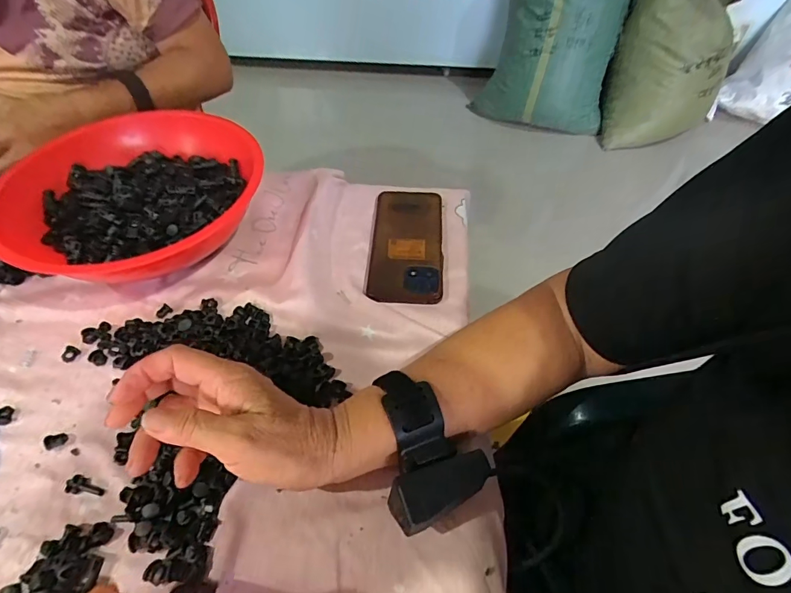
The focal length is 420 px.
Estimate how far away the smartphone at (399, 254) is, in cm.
46.2
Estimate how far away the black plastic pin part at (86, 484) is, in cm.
31.2
